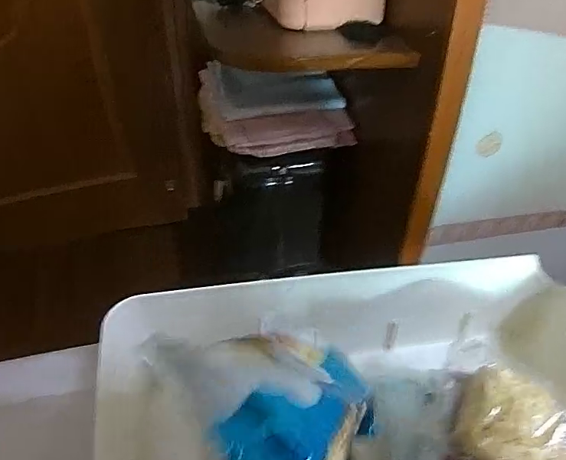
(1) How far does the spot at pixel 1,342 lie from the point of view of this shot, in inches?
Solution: about 42.9 in
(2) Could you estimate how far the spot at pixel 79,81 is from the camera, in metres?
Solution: about 1.058 m
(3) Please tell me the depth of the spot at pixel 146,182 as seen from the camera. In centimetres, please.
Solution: about 130.4 cm
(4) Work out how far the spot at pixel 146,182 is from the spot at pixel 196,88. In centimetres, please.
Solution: about 31.5 cm
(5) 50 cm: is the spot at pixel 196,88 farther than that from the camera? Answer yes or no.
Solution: yes
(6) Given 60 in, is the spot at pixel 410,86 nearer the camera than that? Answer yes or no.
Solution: yes
